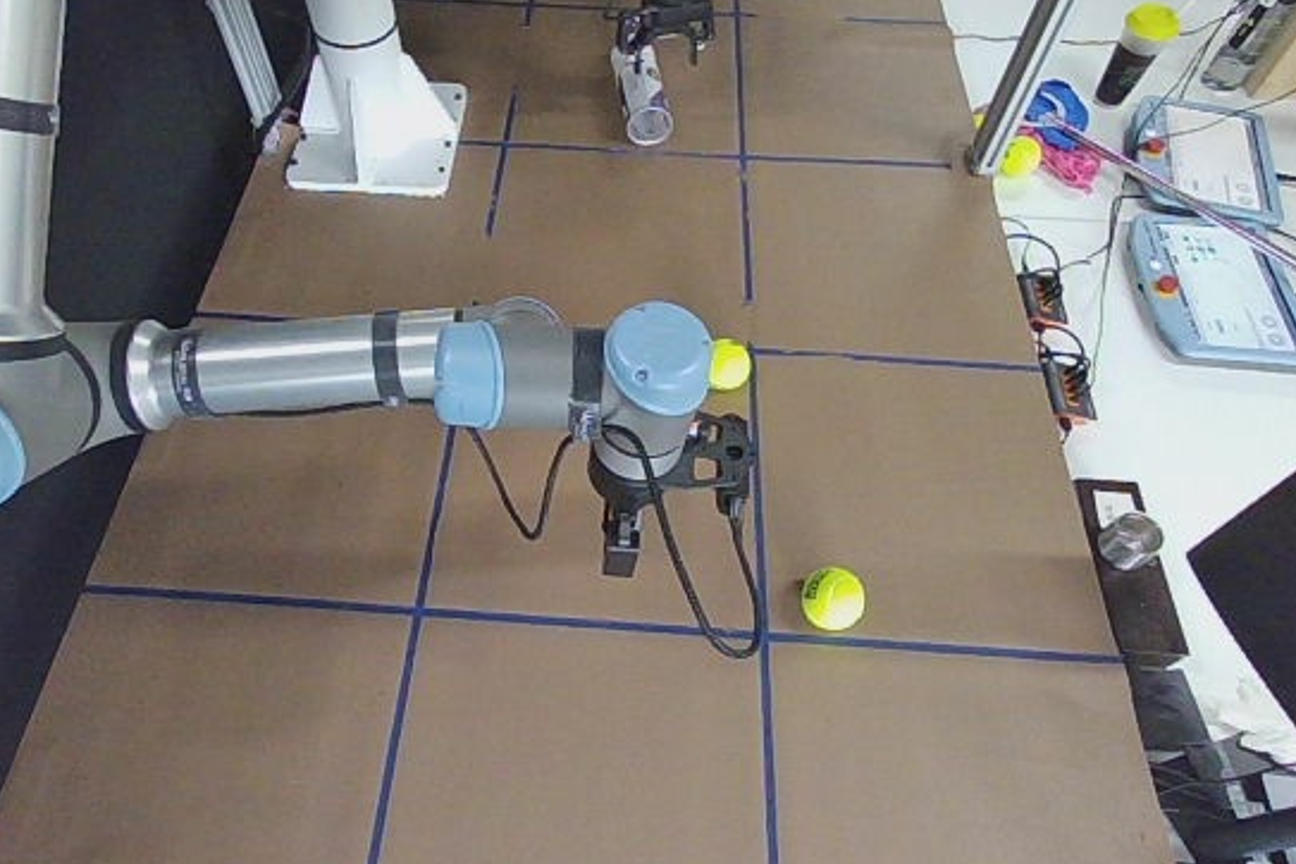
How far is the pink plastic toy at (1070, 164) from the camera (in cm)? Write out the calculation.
Edge pixels: (1043, 151), (1097, 177)
Real span ≈ 10.5 cm
Apparent span = √((1097 - 1043)² + (177 - 151)²) = 60 px
Focal length ≈ 880 px
Distance from the camera = focal length · real span / apparent span = 880 · 10.5 / 60 = 154.0 cm
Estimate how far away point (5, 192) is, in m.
0.571
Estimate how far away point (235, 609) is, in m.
1.023
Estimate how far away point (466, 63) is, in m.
1.601
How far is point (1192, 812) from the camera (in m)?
0.984
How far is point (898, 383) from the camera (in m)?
1.207
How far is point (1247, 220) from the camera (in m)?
1.482
